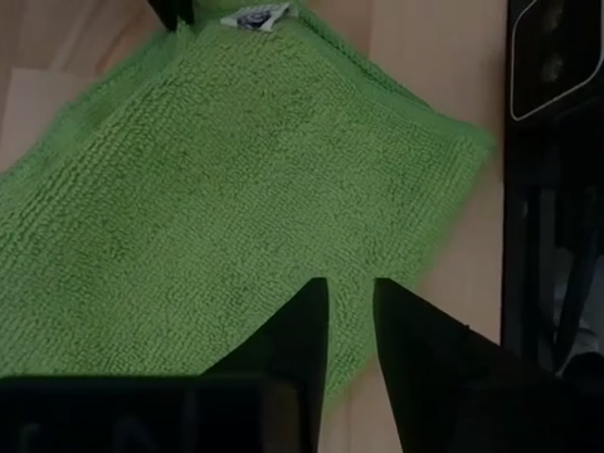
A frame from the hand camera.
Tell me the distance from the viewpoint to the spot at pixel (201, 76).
0.166 metres
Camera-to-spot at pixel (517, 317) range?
0.160 metres
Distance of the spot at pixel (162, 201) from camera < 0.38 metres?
Yes
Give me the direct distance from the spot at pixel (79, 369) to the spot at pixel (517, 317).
0.169 metres
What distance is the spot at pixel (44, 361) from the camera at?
0.149 metres
